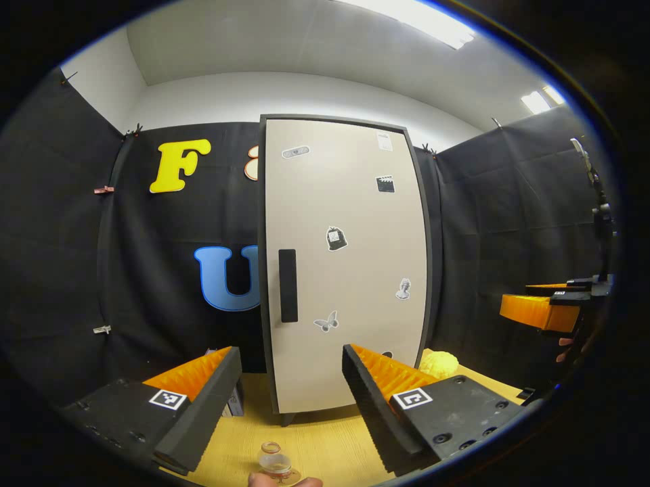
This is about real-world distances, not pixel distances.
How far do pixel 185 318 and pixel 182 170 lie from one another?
76.0 cm

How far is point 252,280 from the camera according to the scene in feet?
2.70

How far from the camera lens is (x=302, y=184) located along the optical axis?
1.411 feet

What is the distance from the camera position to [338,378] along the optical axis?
418 mm

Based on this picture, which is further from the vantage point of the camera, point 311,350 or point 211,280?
point 211,280

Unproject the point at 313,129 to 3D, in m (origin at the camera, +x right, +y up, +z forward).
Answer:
(-0.016, 0.309, 0.453)

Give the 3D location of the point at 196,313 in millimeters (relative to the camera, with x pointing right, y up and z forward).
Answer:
(-520, -335, 738)

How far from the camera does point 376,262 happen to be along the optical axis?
449 mm

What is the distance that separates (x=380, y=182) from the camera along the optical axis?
1.538ft

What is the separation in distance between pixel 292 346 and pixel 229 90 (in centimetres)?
149.5

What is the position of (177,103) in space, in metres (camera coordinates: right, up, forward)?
(-0.826, 0.976, 0.794)

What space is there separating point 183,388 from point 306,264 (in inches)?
13.84

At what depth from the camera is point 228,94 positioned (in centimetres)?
90.7

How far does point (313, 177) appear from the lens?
0.44 metres

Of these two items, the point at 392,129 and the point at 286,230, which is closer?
the point at 286,230

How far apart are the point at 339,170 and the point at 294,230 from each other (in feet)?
0.61

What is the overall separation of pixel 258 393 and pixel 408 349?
1.924 feet

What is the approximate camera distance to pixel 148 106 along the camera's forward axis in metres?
0.72

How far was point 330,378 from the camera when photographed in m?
0.41

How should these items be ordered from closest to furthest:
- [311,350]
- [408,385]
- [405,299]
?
[408,385], [311,350], [405,299]

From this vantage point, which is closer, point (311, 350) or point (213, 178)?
point (311, 350)

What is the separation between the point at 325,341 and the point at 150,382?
1.289 feet

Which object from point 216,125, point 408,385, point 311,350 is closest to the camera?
point 408,385
